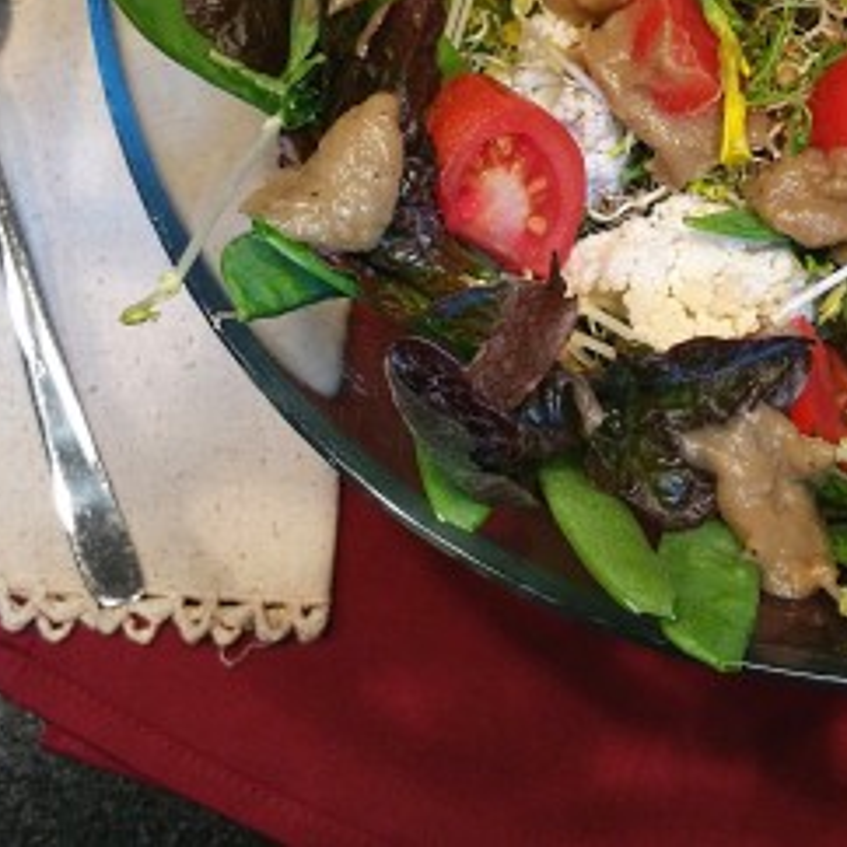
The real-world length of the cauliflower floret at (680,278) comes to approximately 0.049 m.
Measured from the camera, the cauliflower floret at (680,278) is 0.614 m away.
